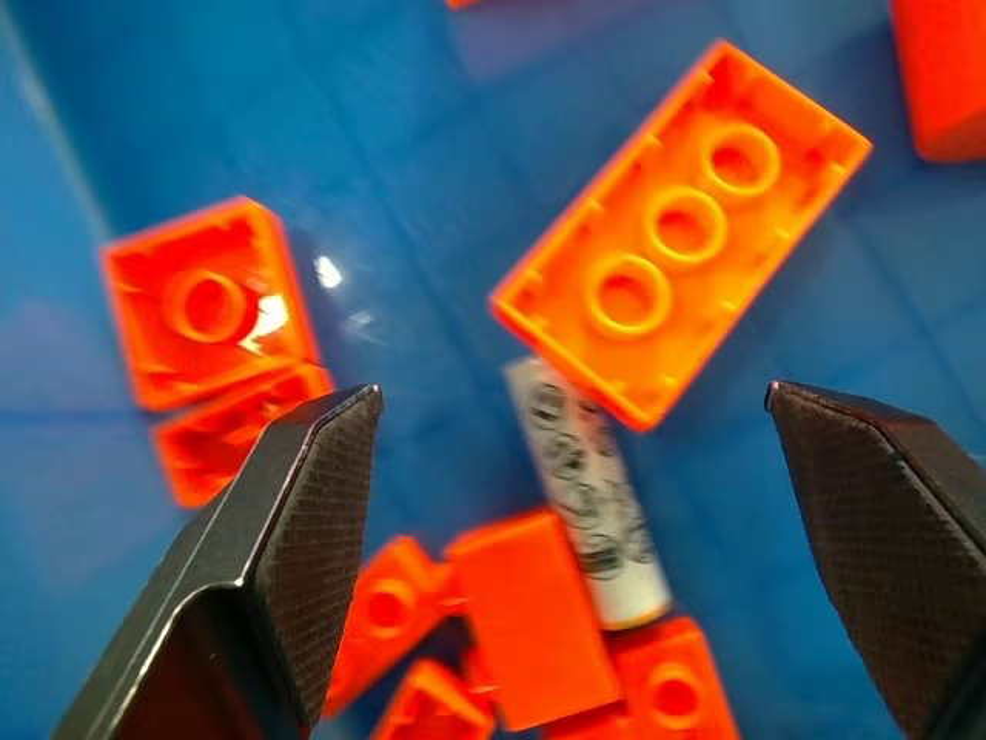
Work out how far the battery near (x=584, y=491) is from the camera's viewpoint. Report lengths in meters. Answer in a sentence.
The estimated depth of the battery near (x=584, y=491) from the camera is 0.111 m.

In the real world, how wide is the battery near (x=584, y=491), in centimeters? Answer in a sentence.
The true width of the battery near (x=584, y=491) is 1.5 cm.

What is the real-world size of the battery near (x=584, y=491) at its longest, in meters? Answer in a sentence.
End to end, the battery near (x=584, y=491) spans about 0.052 m.

